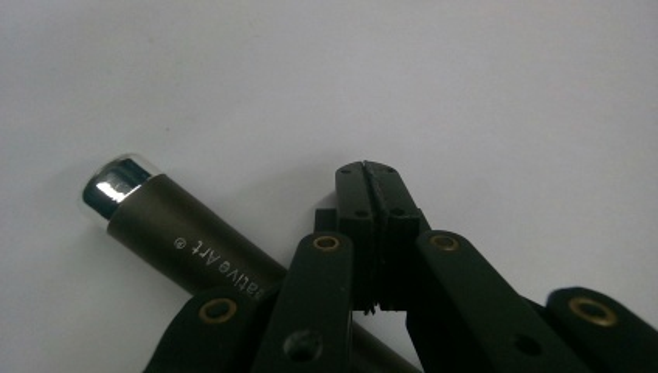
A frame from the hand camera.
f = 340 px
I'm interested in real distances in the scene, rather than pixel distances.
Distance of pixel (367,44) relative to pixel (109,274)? 11.6 cm
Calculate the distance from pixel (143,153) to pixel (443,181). 10.0 cm
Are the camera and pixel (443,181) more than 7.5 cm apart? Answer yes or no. Yes
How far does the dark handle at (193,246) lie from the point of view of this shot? 8.6 cm
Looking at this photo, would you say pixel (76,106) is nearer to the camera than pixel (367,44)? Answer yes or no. Yes
